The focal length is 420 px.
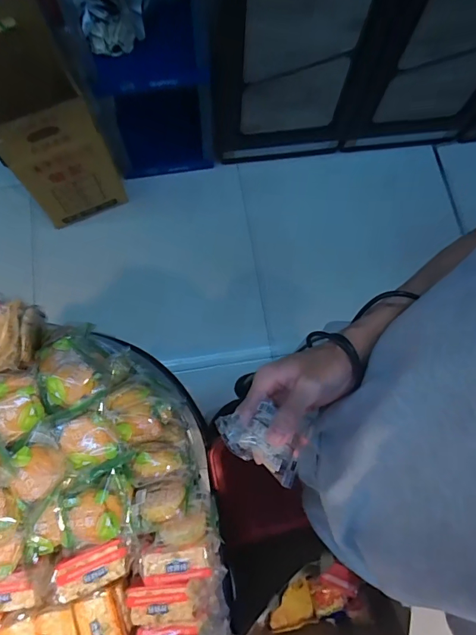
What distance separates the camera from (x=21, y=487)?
40.3 centimetres

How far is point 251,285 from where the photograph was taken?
76.18 inches

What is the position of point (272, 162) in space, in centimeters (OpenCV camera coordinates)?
(13.0, -59.2, 161.5)

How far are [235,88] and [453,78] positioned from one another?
2.146 ft

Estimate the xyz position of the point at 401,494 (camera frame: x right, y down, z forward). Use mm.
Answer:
(135, 146, 343)

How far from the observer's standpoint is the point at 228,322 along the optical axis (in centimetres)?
201.0

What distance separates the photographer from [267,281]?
194.3 centimetres

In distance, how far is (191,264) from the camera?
1.843m

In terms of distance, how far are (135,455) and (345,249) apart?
160.3 cm

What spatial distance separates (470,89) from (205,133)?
84.8 cm

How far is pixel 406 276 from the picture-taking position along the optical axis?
1.924 metres

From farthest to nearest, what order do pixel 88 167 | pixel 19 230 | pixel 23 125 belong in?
pixel 19 230
pixel 88 167
pixel 23 125

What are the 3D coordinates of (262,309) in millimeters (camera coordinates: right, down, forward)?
(115, -36, 1979)

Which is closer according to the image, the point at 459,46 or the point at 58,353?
the point at 58,353

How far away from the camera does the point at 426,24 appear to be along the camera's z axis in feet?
3.517

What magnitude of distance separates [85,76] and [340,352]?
1.296m

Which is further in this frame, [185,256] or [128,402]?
[185,256]

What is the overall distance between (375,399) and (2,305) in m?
0.418

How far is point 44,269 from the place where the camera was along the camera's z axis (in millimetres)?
1689

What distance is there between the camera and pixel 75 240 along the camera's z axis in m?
1.635

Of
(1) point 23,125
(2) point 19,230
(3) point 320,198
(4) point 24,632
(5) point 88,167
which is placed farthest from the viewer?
(2) point 19,230

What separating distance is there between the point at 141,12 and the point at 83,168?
1.576 feet

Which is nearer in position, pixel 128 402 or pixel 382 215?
pixel 128 402
